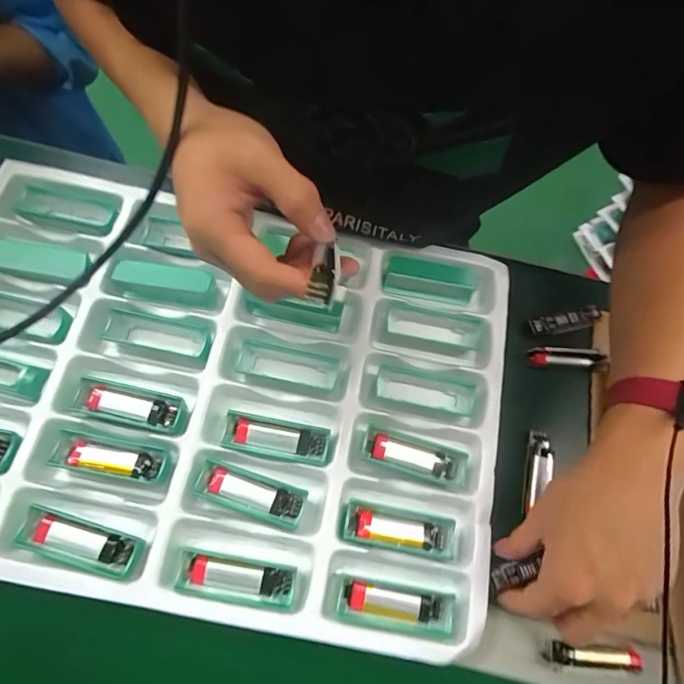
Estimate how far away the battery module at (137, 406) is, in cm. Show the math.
Edge pixels: (88, 396), (177, 417)
Real span ~ 7.1 cm
Apparent span = sqrt((177 - 88)**2 + (417 - 396)**2) = 91 px
Focal length ~ 450 px
Distance from the camera = focal length * real span / apparent span = 450 * 7.1 / 91 = 35.1 cm
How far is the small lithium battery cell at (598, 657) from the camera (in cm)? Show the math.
Edge pixels: (541, 651), (642, 661)
Real span ~ 7.2 cm
Apparent span = sqrt((642 - 541)**2 + (661 - 651)**2) = 101 px
Distance from the camera = focal length * real span / apparent span = 450 * 7.2 / 101 = 32.1 cm
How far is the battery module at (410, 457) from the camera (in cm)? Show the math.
Edge pixels: (369, 442), (452, 470)
Real span ~ 6.8 cm
Apparent span = sqrt((452 - 369)**2 + (470 - 442)**2) = 88 px
Distance from the camera = focal length * real span / apparent span = 450 * 6.8 / 88 = 34.8 cm
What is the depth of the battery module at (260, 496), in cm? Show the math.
Edge pixels: (208, 477), (301, 510)
Real span ~ 7.3 cm
Apparent span = sqrt((301 - 208)**2 + (510 - 477)**2) = 99 px
Distance from the camera = focal length * real span / apparent span = 450 * 7.3 / 99 = 33.2 cm
